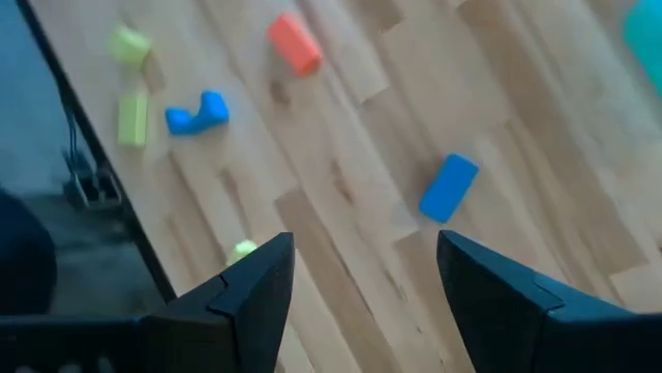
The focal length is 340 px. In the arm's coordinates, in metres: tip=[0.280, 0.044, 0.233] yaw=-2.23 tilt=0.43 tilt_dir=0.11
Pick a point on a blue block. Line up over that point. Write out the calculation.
Blue block: pixel (448, 187)
Spot straight below the gripper: (420, 192)
Offset right in the image ≈ 0.027 m
Offset up in the image ≈ 0.007 m
Image right, in the arm's axes = (cos(yaw), sin(yaw)) = (cos(-2.23), sin(-2.23)) = (-0.612, -0.790)
Image up, in the arm's axes = (-sin(yaw), cos(yaw)) = (0.790, -0.612)
Move = offset right * image right + offset up * image up = 0.027 * (-0.612, -0.790) + 0.007 * (0.790, -0.612) = (-0.011, -0.026) m
New position = tip + move = (0.280, 0.044) + (-0.011, -0.026) = (0.269, 0.018) m
Length of the move = sqrt((-0.011)^2 + (-0.026)^2) = 0.028 m
Lined up before the move (within 0.02 m)? 0.028 >= 0.02, so no
